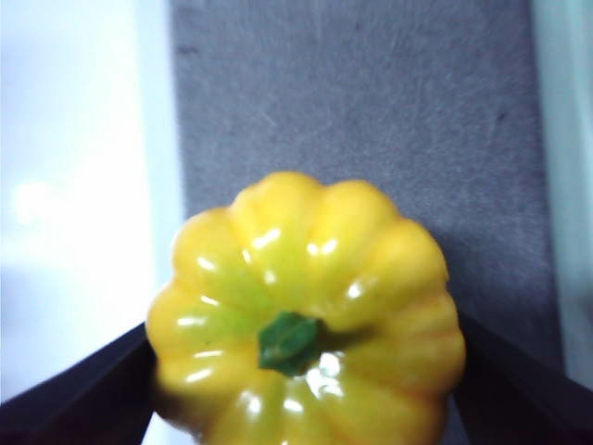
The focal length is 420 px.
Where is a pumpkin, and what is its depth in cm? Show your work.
Pixel: (306, 306)
Edges: (150, 308), (455, 308)
Size in the image = 455 − 150 = 305 px
Actual size ≈ 7.0 cm
Distance from the camera = focal length × actual size ÷ size in the image = 420 × 7.0 ÷ 305 = 9.6 cm
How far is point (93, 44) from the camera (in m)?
0.205
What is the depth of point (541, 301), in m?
0.174
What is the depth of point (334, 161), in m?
0.188
